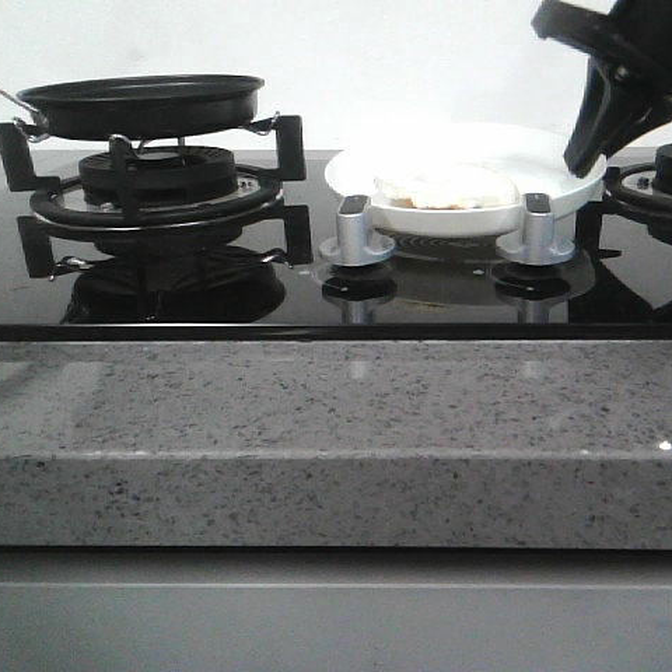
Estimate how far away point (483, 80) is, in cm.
75.6
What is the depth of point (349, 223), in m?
0.341
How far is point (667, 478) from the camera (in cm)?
23.5
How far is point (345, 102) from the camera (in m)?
0.768
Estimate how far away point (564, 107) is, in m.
0.767
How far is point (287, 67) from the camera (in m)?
0.757
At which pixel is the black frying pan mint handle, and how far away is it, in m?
(126, 107), 0.429 m
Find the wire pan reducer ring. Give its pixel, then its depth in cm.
(259, 129), 78.9 cm
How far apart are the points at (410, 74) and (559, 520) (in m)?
0.629
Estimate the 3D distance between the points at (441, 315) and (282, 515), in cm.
63.2
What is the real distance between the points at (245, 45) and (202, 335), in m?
0.549
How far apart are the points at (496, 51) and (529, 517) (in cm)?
62.6
